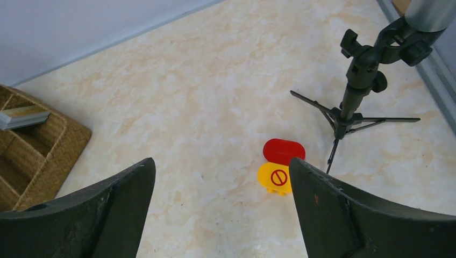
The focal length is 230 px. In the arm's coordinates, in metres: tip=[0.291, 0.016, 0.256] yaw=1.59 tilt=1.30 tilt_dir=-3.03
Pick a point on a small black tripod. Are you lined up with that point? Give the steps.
Small black tripod: pixel (349, 107)
Going straight down, the gripper lands at: (275, 204)
Gap right in the picture: about 0.107 m
Gap up in the picture: about 0.086 m
Picture right, in the arm's axes = (cos(yaw), sin(yaw)) = (cos(1.59), sin(1.59)) = (-0.019, 1.000)
Picture up, in the arm's axes = (-sin(yaw), cos(yaw)) = (-1.000, -0.019)
Move = gap right * picture right + gap up * picture up = 0.107 * (-0.019, 1.000) + 0.086 * (-1.000, -0.019) = (-0.088, 0.105) m
Goal = tip + move = (0.291, 0.016) + (-0.088, 0.105) = (0.203, 0.121) m
Distance to move = sqrt((-0.088)^2 + 0.105^2) = 0.137 m
Lined up (within 0.02 m)? 0.137 >= 0.02, so no
